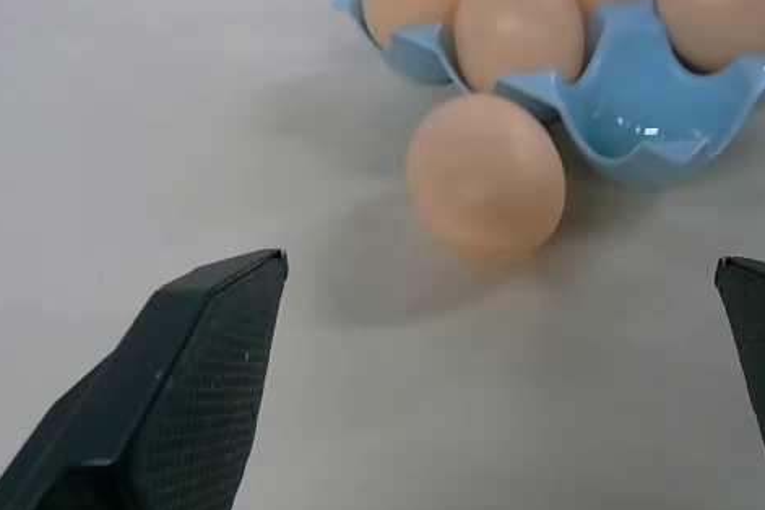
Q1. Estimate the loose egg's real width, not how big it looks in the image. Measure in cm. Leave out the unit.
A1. 3.9

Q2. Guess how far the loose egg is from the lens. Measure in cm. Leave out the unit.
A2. 15.5

